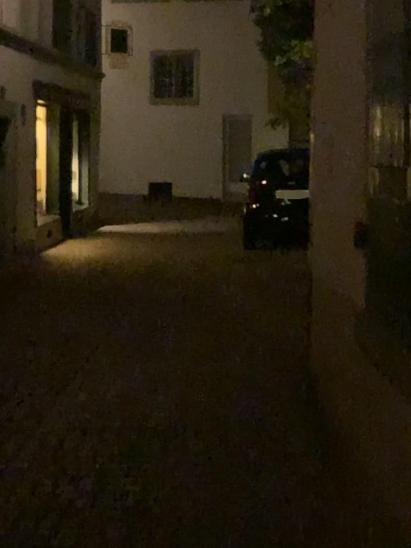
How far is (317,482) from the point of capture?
15.1 feet

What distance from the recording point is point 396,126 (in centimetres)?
327

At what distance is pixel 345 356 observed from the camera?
178 inches

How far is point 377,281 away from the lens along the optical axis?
11.6 feet

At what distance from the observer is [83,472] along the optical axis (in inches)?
190
